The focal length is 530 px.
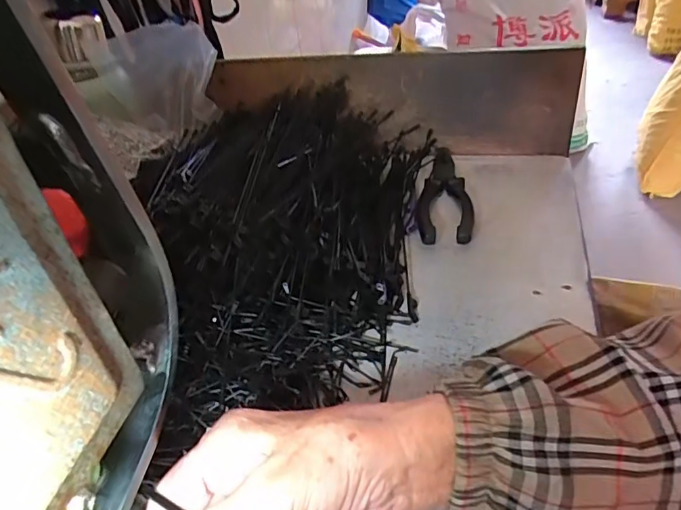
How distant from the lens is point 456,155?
59.1 cm

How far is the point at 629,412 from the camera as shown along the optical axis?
23.4cm

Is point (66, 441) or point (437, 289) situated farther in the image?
point (437, 289)

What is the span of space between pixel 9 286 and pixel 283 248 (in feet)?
0.920

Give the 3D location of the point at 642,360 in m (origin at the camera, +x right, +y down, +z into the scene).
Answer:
(0.149, 0.052, 0.260)

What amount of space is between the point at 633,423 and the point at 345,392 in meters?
0.174

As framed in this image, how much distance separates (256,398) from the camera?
0.343m

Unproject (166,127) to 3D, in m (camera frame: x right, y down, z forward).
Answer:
(-0.198, -0.145, 0.598)

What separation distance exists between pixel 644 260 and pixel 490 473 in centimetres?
166.7

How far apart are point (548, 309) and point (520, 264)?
0.160 feet

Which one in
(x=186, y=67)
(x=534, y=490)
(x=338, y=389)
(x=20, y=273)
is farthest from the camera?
(x=186, y=67)

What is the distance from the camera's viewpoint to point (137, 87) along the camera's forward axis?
1.975 feet

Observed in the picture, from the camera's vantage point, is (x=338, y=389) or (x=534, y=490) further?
(x=338, y=389)

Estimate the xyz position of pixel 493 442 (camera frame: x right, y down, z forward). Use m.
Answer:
(0.067, 0.082, 0.230)

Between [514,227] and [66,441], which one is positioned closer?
[66,441]

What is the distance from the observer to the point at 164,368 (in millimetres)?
241

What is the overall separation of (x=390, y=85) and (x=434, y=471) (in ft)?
1.461

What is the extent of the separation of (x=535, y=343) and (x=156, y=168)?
405mm

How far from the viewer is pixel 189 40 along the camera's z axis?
559 millimetres

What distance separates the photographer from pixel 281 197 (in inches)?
17.60

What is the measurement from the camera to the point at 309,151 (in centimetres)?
47.9

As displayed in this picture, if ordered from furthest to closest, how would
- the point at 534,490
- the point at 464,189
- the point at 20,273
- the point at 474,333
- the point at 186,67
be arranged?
the point at 186,67 → the point at 464,189 → the point at 474,333 → the point at 534,490 → the point at 20,273

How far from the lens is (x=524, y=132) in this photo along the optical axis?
1.860 feet
